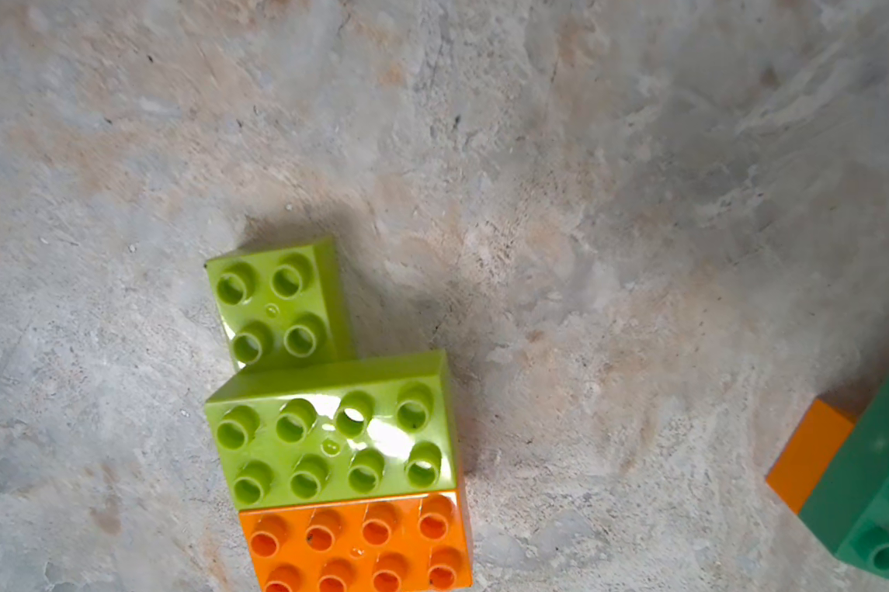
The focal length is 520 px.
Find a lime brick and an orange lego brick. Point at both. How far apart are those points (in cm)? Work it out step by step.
Lime brick: at (342, 431), depth ≈ 13.8 cm
Orange lego brick: at (383, 547), depth ≈ 14.6 cm
Offset in the image plane ≈ 3.3 cm
Depth offset = 14.6 − 13.8 = 0.8 cm
Straight-line distance = √(offset in the image plane² + depth offset²) = √(3.3² + 0.8²) = 3.4 cm
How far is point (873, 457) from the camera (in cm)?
14.6
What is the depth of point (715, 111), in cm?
15.2
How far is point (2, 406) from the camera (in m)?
0.185
